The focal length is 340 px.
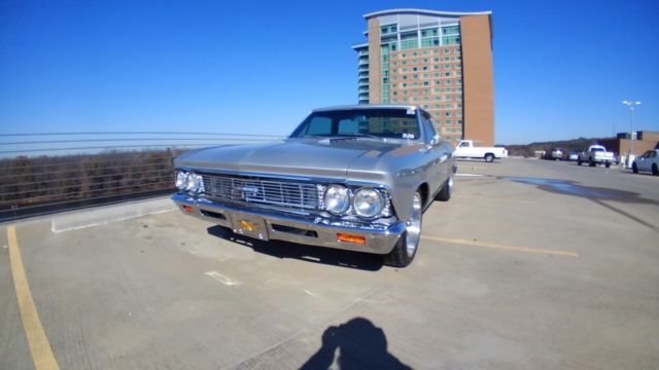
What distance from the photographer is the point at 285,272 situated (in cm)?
318

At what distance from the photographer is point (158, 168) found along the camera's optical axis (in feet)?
23.9

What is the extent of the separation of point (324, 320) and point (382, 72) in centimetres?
5029

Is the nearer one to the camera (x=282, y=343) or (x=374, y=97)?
(x=282, y=343)

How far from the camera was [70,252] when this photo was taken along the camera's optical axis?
3.74 metres

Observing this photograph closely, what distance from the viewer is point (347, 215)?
8.50ft

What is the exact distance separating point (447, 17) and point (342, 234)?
2296 inches

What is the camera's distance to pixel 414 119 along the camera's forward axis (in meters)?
4.11

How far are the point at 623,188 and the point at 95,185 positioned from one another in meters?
13.5

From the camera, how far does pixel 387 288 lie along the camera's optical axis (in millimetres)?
2873

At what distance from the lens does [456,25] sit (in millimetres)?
51156

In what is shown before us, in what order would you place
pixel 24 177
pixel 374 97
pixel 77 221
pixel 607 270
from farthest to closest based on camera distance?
pixel 374 97, pixel 24 177, pixel 77 221, pixel 607 270

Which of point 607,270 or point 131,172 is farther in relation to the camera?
point 131,172

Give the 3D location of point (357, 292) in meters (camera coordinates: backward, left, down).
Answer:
(-2.79, -0.23, 0.89)

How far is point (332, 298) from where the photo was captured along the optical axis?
8.83 ft

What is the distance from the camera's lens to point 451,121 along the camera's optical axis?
50.1 m

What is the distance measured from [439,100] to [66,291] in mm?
51608

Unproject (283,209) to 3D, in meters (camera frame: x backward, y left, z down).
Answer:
(-2.85, 0.38, 0.20)

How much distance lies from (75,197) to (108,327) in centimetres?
485

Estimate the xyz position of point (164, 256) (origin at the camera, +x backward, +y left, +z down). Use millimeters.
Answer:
(-3639, 1773, 768)

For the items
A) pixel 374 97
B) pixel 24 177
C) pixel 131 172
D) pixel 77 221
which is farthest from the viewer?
pixel 374 97

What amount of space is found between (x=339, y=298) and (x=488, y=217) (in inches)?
149
